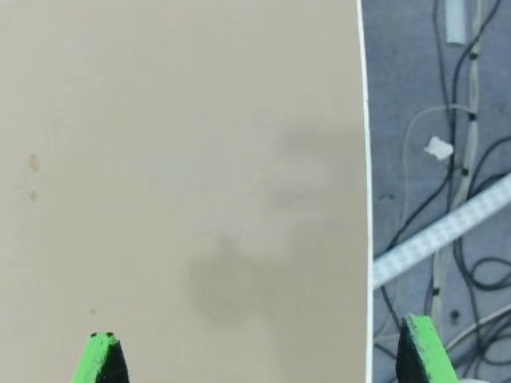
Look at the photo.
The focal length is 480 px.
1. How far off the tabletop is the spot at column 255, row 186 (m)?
Measured up from the tabletop, the spot at column 255, row 186 is at 0.000 meters.
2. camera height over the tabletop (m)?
The lens's height over the tabletop is 0.306 meters.
